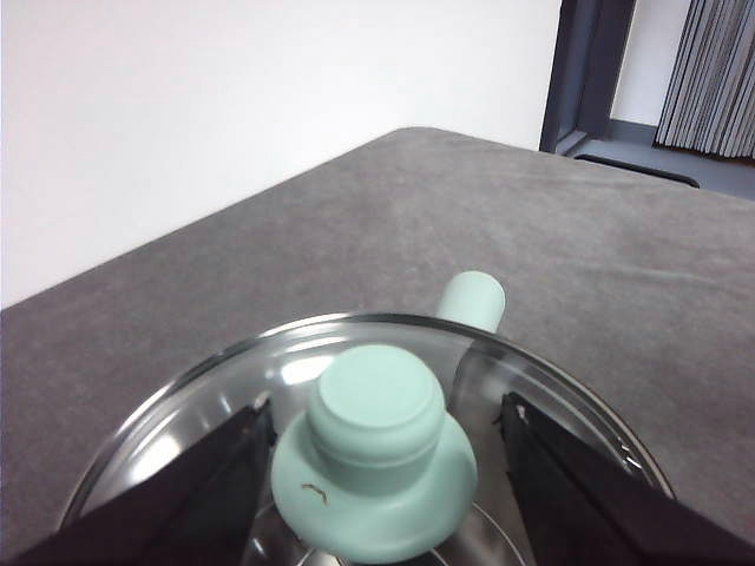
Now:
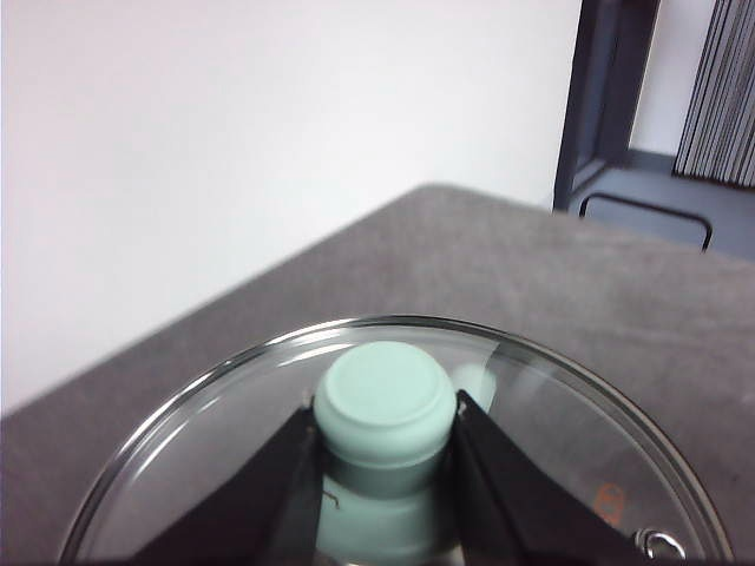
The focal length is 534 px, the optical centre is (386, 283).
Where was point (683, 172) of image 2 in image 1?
[664, 143]
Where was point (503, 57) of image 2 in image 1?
out of view
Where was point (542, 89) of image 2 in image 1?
[529, 34]
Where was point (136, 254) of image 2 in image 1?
[58, 175]
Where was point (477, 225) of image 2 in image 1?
[462, 167]
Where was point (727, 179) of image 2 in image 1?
[707, 151]
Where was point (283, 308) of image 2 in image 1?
[242, 248]
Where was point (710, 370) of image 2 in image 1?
[731, 310]
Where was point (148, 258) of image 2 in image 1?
[74, 183]
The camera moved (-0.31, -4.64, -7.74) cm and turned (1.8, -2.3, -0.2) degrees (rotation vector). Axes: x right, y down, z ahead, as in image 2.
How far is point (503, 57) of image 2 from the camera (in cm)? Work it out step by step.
In image 1: out of view, so can't triangulate
Depth by eye ≈ 99.7 cm
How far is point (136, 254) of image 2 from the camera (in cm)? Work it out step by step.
In image 1: (58, 175)
Lens distortion: small
With the camera's turn undone = (58, 175) rotated by (-1.8, 2.3, 0.2) degrees = (89, 194)
Parallax in y = 194 - 254 = -60 px
Pixels from centre = 194 - 283 = -89 px
Depth = (focal length · move down - pixels from centre · move ahead) / parallax = (534 · (-4.64) - (-89) · (-7.74)) / (-60) = (-2477.76 - 688.86) / (-60) = -3166.62 / (-60) = 52.8 cm
